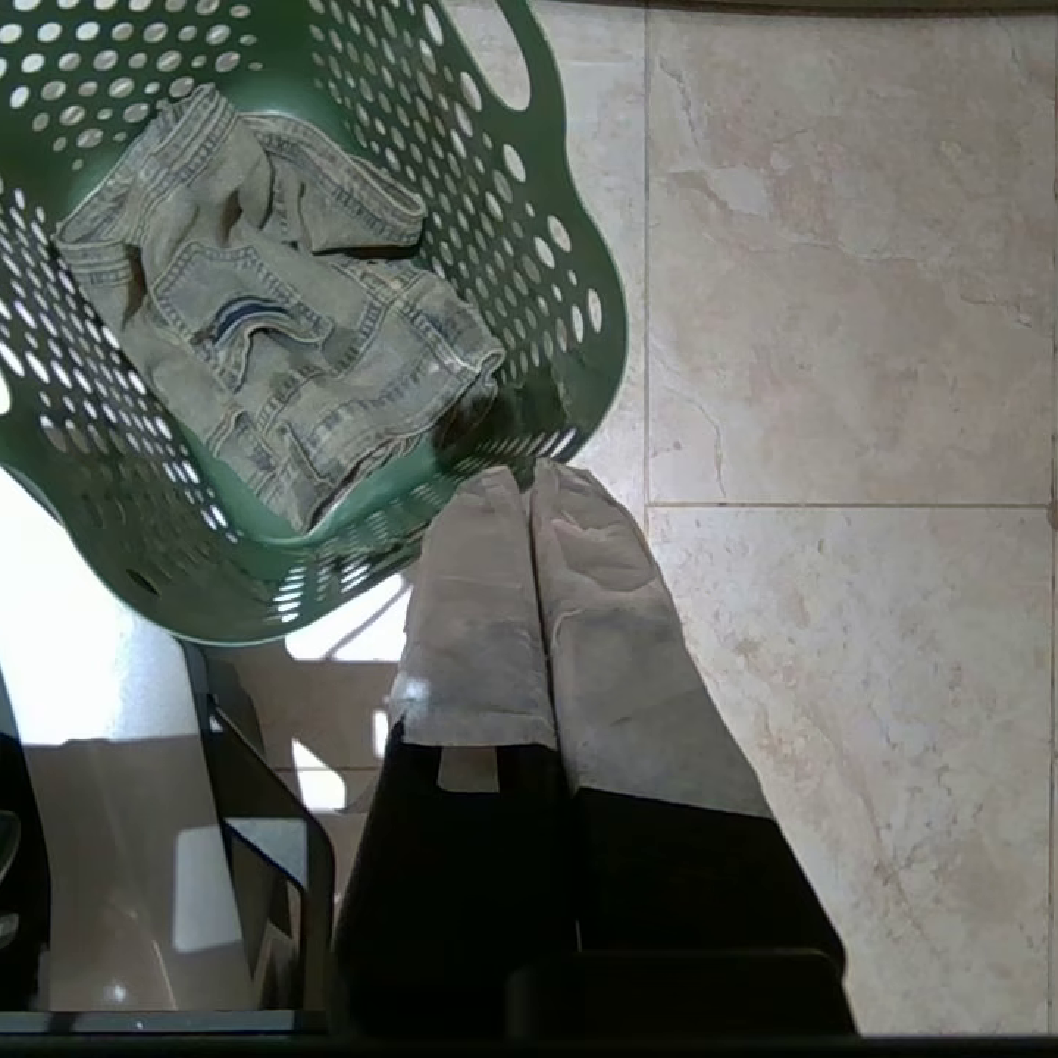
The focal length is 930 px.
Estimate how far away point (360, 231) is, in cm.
64.6
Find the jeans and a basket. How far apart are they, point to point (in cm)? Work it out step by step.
Jeans: pixel (281, 338), depth ~ 66.4 cm
Basket: pixel (19, 118), depth ~ 60.4 cm
Offset across the image ~ 20.8 cm
Depth offset = 66.4 - 60.4 = 6.0 cm
Distance = sqrt(offset across the image**2 + depth offset**2) = sqrt(20.8**2 + 6.0**2) = 21.6 cm
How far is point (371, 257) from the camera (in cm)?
66.1
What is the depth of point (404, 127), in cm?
58.9
